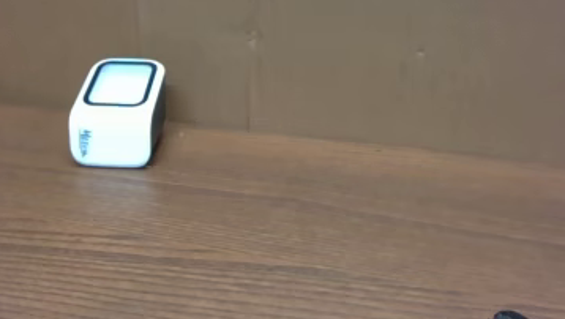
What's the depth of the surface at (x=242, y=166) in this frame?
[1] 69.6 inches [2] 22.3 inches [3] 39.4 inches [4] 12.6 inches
[2]
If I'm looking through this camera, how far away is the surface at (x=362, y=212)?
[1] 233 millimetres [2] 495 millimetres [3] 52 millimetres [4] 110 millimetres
[2]
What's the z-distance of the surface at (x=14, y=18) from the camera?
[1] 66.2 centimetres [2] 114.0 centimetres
[1]
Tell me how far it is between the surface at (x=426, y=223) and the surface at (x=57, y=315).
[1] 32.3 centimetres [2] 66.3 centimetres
[1]
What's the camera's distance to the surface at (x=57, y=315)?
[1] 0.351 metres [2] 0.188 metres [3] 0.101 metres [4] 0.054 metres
[1]
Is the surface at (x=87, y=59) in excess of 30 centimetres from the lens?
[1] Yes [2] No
[1]
